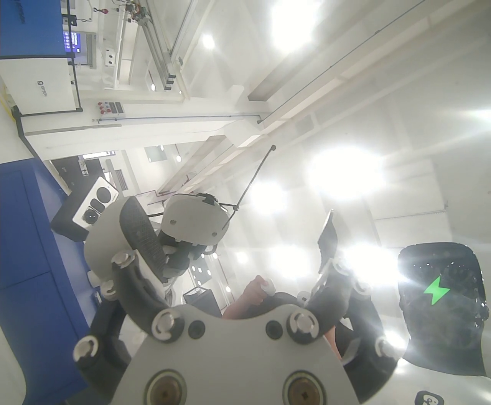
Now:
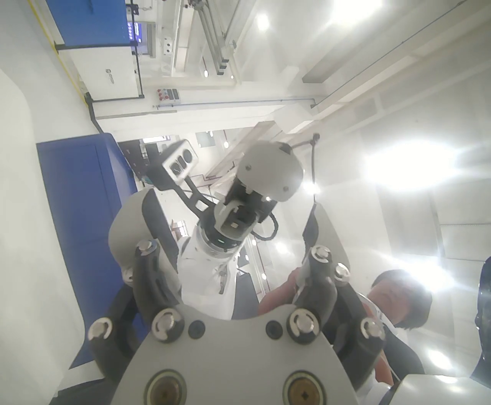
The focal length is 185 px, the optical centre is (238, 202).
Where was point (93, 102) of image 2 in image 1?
[21, 116]
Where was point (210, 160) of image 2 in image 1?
[163, 175]
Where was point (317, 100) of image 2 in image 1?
[262, 116]
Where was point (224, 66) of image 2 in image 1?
[172, 82]
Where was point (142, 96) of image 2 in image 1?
[80, 109]
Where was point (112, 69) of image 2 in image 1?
[45, 81]
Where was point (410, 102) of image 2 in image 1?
[340, 118]
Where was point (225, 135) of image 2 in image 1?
[177, 149]
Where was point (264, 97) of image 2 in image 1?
[213, 113]
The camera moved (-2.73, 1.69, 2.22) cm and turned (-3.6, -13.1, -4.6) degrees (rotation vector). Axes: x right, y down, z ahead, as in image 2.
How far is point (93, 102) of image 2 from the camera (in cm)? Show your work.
Match in image 1: (21, 116)
Lens distortion: too large to triangulate
Depth by eye: about 342.9 cm
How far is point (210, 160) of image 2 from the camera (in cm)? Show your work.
Match in image 1: (163, 175)
Lens distortion: small
With the camera's turn undone = (163, 175) rotated by (3.6, 13.1, 4.6) degrees = (211, 161)
Shift in x = 211 - 210 = 1 px, too small to triangulate
Depth by eye: about 881.4 cm
